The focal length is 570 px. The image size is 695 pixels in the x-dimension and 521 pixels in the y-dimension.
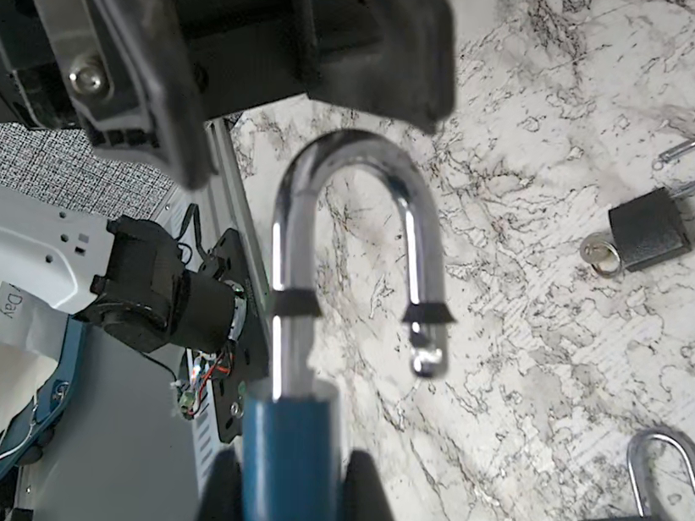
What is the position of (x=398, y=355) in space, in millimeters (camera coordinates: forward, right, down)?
(388, 31, 55)

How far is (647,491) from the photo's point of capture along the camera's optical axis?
0.268 meters

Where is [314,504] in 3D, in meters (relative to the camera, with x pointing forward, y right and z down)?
(0.075, -0.005, 0.027)

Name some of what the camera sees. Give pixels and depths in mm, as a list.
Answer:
- held blue padlock (290,518): 75 mm

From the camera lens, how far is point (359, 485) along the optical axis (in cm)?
8.8

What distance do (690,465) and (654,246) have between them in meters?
0.085

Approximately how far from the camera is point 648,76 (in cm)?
31.2

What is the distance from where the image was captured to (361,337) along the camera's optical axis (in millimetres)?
419

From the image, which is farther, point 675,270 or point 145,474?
point 145,474

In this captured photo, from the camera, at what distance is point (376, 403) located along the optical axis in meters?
0.392

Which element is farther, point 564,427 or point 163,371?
point 163,371

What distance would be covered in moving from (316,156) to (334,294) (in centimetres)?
37.4

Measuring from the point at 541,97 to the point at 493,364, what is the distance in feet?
0.518

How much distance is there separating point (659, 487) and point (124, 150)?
0.835 ft

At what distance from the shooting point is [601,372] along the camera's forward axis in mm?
293

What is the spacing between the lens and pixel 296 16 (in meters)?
0.117

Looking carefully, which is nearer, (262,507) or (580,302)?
(262,507)

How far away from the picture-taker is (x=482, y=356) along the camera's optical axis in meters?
0.344
